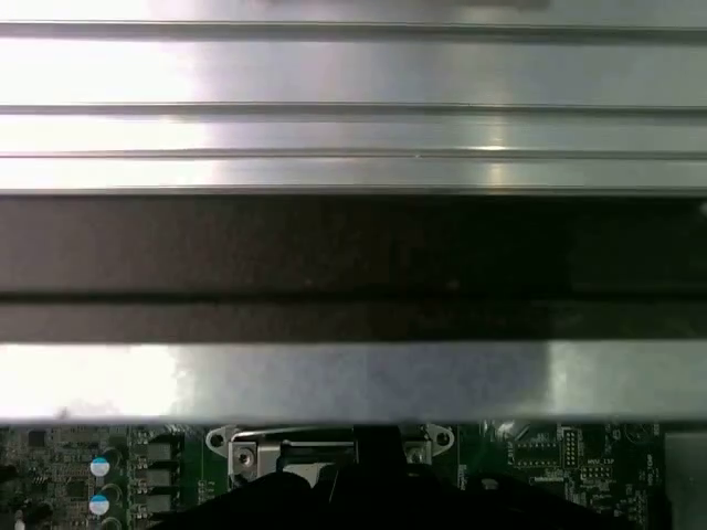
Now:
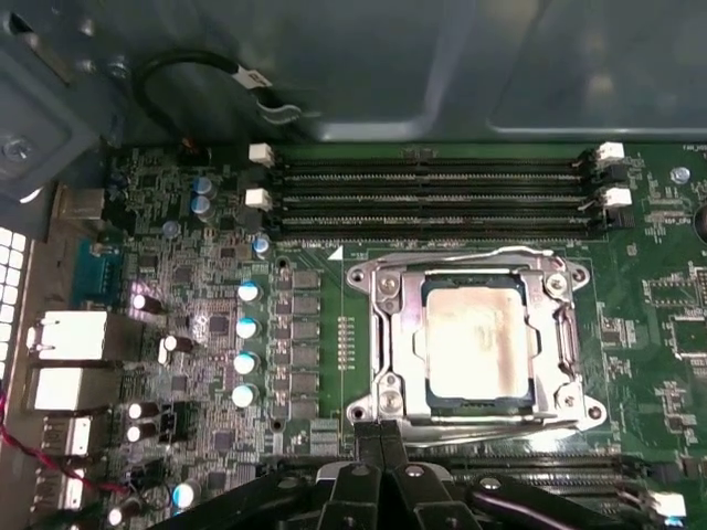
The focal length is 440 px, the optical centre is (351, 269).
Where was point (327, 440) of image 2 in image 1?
out of view
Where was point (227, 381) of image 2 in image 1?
out of view
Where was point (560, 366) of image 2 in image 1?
out of view
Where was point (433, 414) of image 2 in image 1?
out of view
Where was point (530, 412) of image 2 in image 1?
out of view
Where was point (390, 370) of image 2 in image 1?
out of view
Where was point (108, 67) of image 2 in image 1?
out of view
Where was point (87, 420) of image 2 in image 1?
out of view
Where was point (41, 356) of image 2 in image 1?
out of view
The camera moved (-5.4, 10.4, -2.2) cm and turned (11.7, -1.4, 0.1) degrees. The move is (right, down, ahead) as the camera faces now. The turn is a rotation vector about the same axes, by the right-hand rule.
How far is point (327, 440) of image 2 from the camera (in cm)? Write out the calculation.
Same point in image 1: out of view, so can't triangulate
Depth ~ 17.2 cm
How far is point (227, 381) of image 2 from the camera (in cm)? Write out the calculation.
Same point in image 1: out of view, so can't triangulate
Depth ~ 17.7 cm
